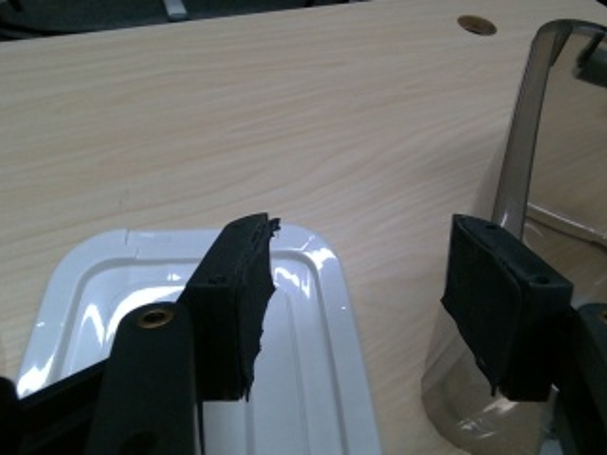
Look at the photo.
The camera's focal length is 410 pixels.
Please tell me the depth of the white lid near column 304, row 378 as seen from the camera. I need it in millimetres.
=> about 221 millimetres
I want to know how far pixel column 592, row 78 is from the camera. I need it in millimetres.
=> about 246 millimetres
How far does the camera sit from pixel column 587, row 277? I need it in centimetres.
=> about 28.1 centimetres
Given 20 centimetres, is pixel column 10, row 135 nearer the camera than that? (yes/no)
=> no
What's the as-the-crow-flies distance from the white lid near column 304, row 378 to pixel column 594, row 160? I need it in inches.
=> about 9.8 inches
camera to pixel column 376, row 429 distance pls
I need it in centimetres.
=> about 20.3 centimetres
